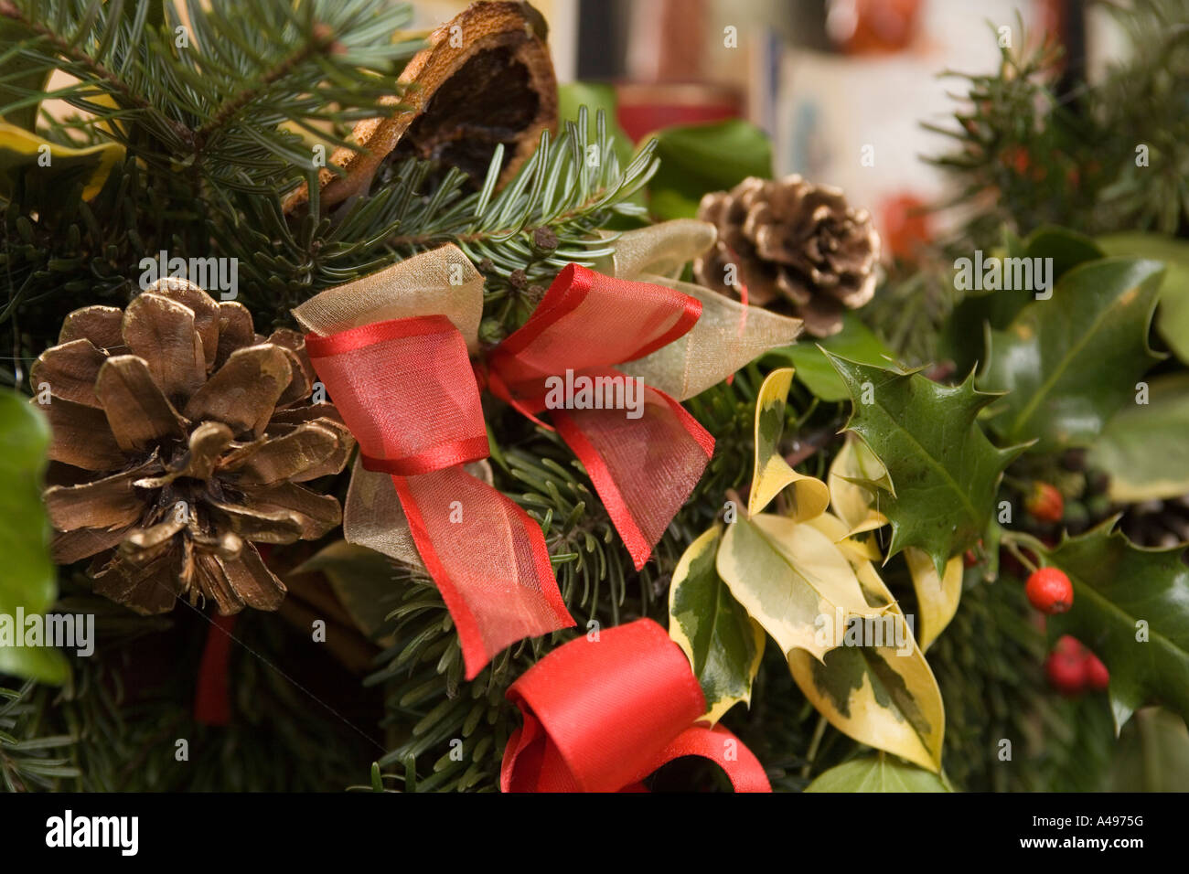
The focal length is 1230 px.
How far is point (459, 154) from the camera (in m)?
0.259
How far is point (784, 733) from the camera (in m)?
0.267
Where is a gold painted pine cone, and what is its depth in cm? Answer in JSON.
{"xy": [183, 450], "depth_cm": 21.1}
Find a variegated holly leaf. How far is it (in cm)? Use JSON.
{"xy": [876, 678], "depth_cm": 24.3}
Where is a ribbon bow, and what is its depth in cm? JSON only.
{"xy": [444, 421], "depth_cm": 22.0}
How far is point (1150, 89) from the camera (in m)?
0.325
